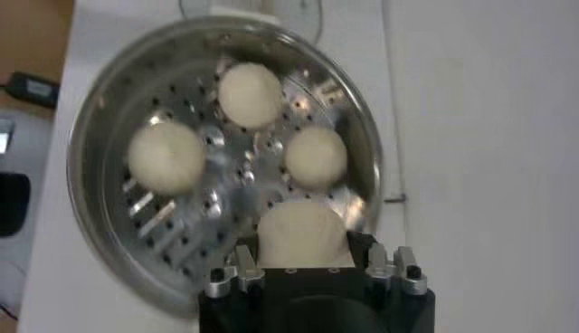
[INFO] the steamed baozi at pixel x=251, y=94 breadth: 75 mm
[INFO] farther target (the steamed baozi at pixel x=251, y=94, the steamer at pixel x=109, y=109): the steamed baozi
